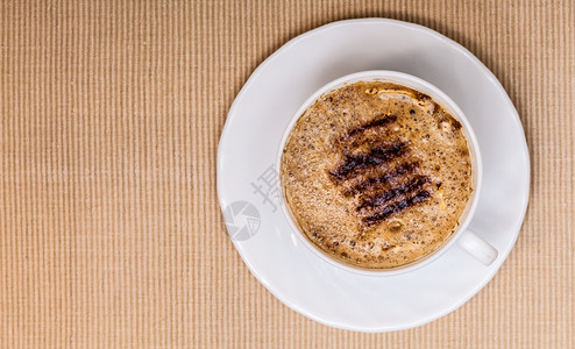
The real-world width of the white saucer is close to 154 mm.
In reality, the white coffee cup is 92 mm wide.
